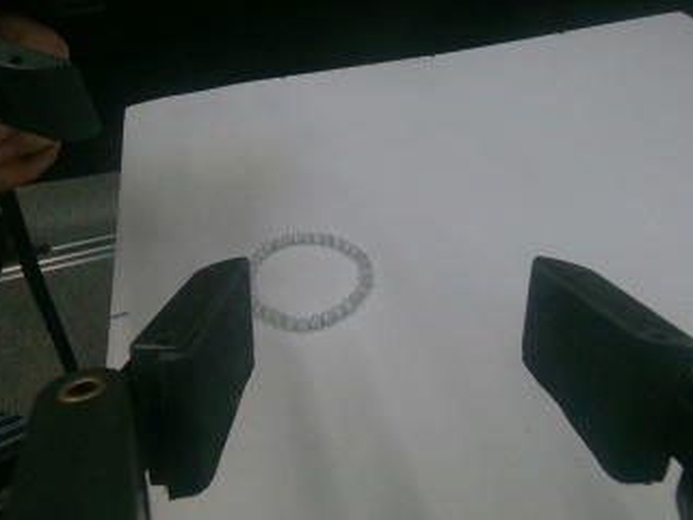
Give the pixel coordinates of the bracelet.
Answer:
(312,282)

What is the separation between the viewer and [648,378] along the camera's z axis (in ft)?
0.23

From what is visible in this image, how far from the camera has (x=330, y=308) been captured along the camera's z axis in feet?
0.76

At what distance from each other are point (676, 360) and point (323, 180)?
0.25 meters

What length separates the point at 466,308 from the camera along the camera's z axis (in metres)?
0.23

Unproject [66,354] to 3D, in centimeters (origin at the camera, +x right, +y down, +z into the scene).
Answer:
(-25.3, 8.5, 41.8)

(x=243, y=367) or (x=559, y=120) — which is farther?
(x=559, y=120)

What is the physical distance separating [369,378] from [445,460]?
0.04m

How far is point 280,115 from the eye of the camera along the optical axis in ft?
1.15

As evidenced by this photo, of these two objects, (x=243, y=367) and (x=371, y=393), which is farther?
(x=371, y=393)

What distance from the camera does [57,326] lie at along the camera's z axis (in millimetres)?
397

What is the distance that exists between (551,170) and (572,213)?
4.0 cm

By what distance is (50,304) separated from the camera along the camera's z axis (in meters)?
0.38

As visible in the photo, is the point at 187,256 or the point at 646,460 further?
the point at 187,256

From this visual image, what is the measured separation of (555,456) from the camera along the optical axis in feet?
0.60

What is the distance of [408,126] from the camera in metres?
0.34

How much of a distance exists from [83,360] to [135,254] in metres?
0.89

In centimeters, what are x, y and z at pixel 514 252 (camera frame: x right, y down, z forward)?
(9.0, -0.4, 25.4)
